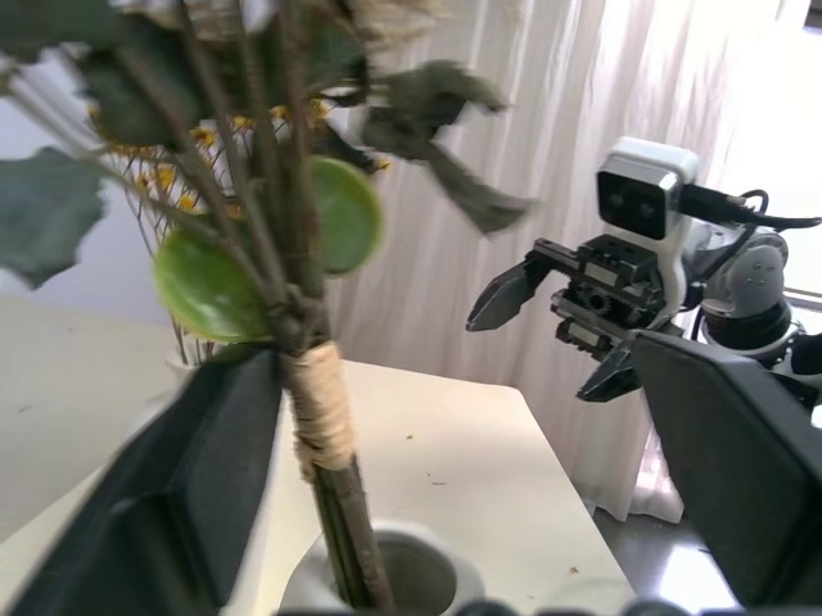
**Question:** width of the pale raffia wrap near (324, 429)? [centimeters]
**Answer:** ~1.1 cm.

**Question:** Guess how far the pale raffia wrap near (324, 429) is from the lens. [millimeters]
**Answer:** ~107 mm.

